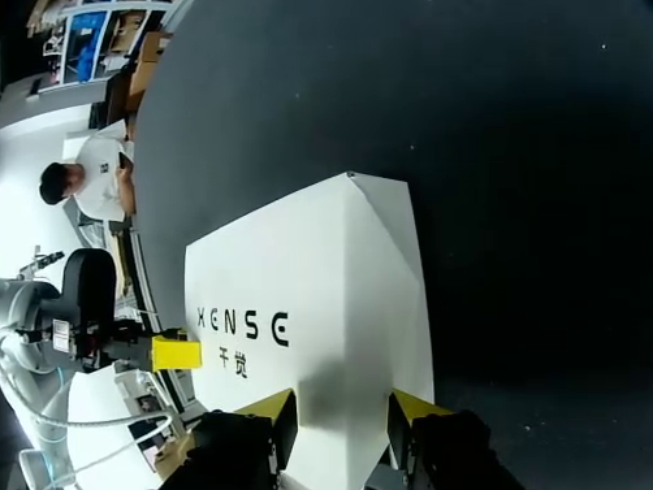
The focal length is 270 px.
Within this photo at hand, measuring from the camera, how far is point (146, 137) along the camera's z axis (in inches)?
18.76

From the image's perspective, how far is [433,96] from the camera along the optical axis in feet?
0.358

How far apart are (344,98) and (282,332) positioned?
0.129 metres

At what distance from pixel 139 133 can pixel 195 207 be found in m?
0.472

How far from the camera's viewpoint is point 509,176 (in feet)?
0.306

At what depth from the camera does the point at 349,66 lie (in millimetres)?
136

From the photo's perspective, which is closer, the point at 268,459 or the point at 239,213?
the point at 268,459

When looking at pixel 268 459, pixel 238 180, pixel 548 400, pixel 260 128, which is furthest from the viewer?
pixel 238 180

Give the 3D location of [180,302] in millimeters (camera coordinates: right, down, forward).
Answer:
(-246, 87, 404)

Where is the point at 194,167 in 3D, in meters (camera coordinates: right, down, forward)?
(-0.154, -0.096, 0.287)

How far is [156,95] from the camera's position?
0.416m

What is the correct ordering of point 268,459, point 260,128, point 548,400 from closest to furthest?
1. point 268,459
2. point 548,400
3. point 260,128

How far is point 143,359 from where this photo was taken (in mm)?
165

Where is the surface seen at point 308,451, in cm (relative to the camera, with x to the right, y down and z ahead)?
(-0.9, 9.1, 9.6)

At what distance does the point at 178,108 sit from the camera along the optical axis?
320mm

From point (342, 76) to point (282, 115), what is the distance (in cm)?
5.4

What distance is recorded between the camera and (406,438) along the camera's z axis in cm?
7.0

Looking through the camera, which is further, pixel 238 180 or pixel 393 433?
pixel 238 180

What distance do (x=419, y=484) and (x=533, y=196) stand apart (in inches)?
4.40

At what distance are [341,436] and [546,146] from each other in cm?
14.3

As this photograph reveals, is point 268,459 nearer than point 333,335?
Yes

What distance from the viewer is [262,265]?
0.125 meters

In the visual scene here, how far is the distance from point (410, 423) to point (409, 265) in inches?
2.52
